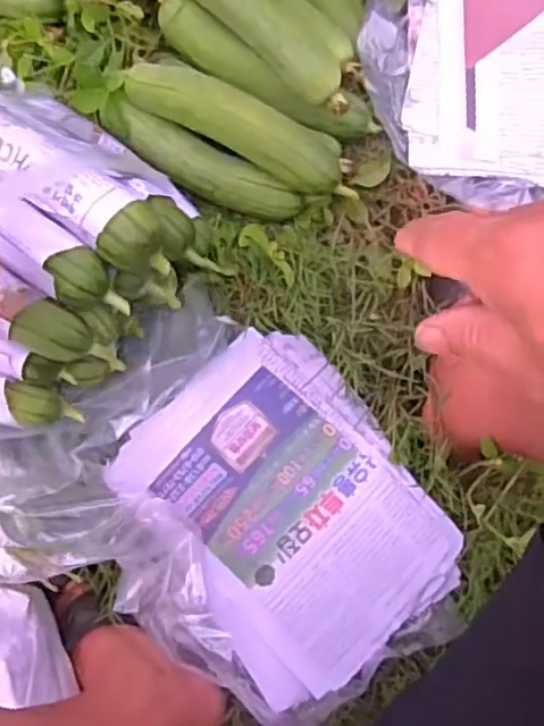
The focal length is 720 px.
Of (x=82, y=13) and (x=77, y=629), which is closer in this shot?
(x=77, y=629)

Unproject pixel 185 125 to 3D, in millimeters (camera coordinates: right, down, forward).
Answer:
(-82, -224, 673)

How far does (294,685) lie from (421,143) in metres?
0.531

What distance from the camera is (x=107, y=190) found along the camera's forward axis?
0.569 metres

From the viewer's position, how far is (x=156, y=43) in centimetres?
74.4

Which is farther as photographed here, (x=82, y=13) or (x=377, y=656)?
(x=82, y=13)

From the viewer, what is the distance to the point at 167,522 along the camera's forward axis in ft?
2.255

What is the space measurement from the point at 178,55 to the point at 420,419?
0.436 m

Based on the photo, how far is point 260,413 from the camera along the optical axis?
27.27 inches

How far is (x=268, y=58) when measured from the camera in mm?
677

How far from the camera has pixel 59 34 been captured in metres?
0.727

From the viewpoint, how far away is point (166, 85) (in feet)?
2.177

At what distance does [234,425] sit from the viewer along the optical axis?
693 mm

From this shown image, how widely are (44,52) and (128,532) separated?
48.8cm

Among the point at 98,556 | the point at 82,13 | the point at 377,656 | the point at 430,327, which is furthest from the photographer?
the point at 82,13

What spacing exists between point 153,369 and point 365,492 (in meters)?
0.232

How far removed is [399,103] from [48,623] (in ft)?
1.952

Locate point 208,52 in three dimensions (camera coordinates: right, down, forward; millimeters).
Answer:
(-63, -304, 703)

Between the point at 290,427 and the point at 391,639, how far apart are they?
0.213 meters

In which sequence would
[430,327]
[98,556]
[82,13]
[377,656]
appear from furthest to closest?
[82,13] → [377,656] → [98,556] → [430,327]

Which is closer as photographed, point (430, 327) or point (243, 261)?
point (430, 327)

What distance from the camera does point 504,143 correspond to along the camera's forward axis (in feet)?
2.326

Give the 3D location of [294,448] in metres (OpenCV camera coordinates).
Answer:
(0.021, 0.083, 0.694)
